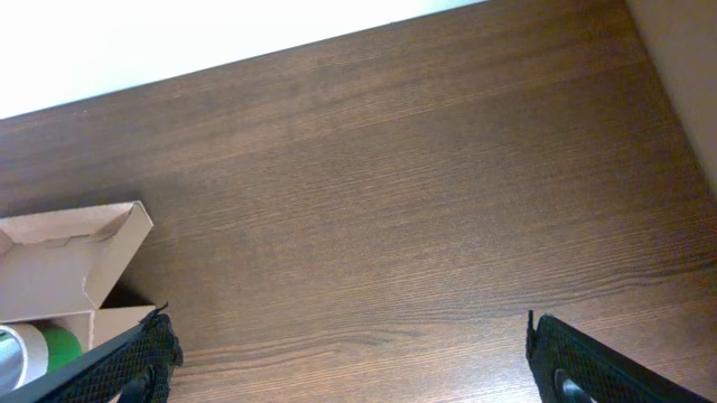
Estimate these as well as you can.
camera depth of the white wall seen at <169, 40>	47.6 centimeters
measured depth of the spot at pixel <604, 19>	49.9 centimeters
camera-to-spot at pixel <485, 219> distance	45.0 centimeters
